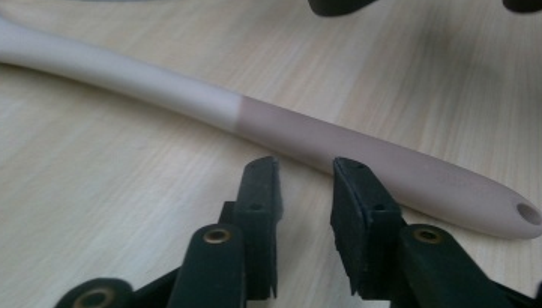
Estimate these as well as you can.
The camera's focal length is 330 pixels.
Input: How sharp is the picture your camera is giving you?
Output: Slightly soft and grainy
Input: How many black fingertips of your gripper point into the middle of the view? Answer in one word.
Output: Two
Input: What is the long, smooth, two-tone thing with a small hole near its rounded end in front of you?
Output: It looks like the handle of a kitchen utensil.
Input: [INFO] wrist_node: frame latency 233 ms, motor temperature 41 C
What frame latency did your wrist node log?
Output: 233 ms
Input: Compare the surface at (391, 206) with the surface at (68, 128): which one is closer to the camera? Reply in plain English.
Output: Closer: the surface at (391, 206)
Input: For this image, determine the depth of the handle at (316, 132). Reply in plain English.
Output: Its depth is about 10.9 centimetres.
